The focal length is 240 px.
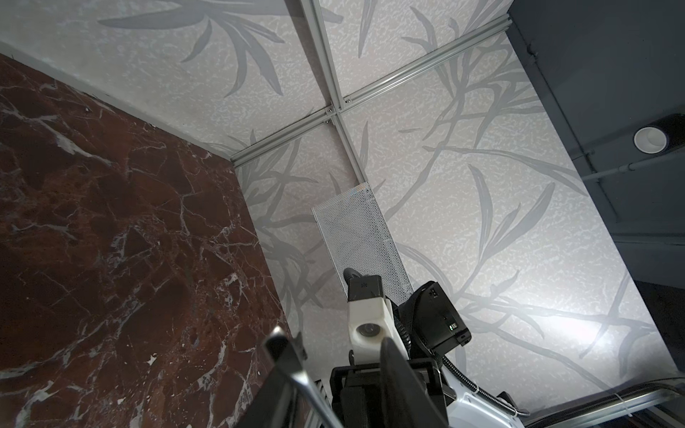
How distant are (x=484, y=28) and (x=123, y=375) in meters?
1.094

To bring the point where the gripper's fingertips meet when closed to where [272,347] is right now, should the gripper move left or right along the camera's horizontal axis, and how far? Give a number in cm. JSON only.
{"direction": "left", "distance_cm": 2.1}

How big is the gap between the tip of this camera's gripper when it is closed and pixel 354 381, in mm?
152

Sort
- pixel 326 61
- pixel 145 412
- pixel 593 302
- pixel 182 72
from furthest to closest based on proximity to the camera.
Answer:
pixel 593 302 → pixel 326 61 → pixel 182 72 → pixel 145 412

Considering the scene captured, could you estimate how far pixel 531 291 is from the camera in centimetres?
69.9

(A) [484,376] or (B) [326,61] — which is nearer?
(B) [326,61]

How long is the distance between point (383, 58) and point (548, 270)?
742mm

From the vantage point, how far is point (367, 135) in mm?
788

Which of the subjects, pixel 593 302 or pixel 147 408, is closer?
pixel 147 408

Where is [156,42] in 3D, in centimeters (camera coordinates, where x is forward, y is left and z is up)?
(40.1, 30.7, 26.7)

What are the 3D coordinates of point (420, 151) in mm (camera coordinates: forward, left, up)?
(764, -254, 184)

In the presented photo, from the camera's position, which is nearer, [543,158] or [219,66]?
[219,66]

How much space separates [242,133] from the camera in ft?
2.401

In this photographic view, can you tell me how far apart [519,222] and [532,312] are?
246mm

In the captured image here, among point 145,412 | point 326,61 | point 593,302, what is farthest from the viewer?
point 593,302

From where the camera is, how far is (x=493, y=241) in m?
0.721

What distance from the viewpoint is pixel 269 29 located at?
0.467m

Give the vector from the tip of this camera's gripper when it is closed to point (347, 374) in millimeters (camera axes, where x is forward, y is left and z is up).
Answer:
(136, -7, -93)

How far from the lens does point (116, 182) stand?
1.216ft

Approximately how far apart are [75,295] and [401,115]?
80.5 centimetres

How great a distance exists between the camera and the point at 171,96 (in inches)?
20.00

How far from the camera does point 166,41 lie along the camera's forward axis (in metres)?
0.408

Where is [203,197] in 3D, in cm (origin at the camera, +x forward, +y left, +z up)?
(55.9, 31.9, 3.6)

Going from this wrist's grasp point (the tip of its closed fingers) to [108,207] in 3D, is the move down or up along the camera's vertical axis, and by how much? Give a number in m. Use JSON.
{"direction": "up", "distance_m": 0.059}

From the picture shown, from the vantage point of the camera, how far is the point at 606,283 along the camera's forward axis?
0.670 metres

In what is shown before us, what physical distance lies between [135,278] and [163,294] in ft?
0.157

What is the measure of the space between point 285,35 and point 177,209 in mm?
392
